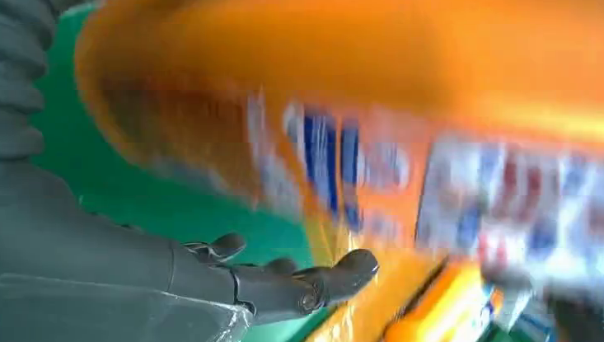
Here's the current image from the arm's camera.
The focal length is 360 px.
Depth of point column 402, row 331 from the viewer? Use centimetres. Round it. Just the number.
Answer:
49
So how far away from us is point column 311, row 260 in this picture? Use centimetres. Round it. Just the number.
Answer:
33
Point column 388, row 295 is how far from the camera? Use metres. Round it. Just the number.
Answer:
0.45
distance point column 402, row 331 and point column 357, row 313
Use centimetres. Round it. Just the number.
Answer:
13
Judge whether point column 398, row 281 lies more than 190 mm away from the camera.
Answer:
Yes.
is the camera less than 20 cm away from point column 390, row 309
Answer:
No.
